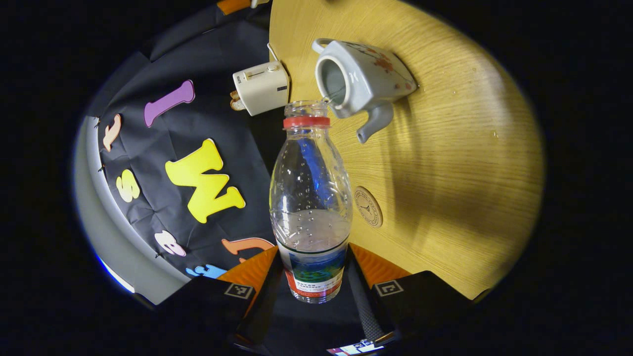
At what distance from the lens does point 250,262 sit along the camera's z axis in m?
0.10

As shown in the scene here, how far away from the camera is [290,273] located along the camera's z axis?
0.355 ft

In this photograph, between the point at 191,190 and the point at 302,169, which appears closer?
the point at 302,169

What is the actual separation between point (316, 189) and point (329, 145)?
0.03 metres

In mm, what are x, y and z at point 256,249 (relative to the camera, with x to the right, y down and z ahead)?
(-289, 386, 680)

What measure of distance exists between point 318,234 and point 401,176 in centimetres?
17.0

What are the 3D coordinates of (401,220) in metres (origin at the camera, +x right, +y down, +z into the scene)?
(0.150, 0.077, 0.240)

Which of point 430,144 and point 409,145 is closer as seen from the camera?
point 430,144

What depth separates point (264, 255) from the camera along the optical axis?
0.382 ft

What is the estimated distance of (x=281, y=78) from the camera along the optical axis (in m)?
0.32

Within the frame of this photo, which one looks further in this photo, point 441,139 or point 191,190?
point 191,190

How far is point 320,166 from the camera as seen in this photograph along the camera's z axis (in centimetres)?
9.4

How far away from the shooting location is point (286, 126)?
96 millimetres

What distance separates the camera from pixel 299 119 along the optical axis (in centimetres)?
9.2

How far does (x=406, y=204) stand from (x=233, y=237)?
0.73 metres

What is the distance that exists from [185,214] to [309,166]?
0.81 m

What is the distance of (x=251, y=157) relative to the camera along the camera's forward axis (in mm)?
575
